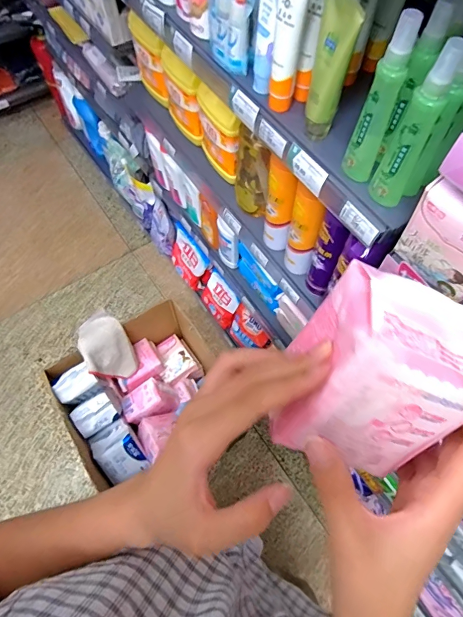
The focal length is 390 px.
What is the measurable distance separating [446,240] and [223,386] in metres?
0.295

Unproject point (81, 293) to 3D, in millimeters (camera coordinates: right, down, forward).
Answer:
(-648, -68, 1712)

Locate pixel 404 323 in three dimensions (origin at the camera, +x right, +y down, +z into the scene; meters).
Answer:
(0.087, 0.007, 0.192)

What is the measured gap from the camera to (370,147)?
0.460 meters

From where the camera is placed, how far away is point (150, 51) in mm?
904

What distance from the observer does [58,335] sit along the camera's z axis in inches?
63.80

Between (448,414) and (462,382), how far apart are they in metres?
0.020

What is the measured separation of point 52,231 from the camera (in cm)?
182.9

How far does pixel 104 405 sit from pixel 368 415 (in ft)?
2.564

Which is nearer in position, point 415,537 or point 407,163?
point 415,537

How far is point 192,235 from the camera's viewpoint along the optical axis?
135.2 centimetres

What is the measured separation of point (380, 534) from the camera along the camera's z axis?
0.195m

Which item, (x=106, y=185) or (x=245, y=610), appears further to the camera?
(x=106, y=185)

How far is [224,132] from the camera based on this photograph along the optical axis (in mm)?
800

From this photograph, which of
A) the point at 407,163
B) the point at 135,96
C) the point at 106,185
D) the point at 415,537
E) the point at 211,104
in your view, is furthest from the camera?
the point at 106,185

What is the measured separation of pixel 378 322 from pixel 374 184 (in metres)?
0.345

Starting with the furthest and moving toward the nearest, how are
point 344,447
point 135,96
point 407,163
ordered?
point 135,96 > point 407,163 > point 344,447

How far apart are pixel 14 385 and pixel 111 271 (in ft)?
1.959

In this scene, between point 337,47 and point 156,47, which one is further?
point 156,47

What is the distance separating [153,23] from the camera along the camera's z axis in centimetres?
68.4

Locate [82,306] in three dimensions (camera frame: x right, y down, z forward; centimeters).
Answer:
(-63.5, -1.1, 168.9)

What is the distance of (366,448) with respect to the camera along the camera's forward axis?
0.226 meters
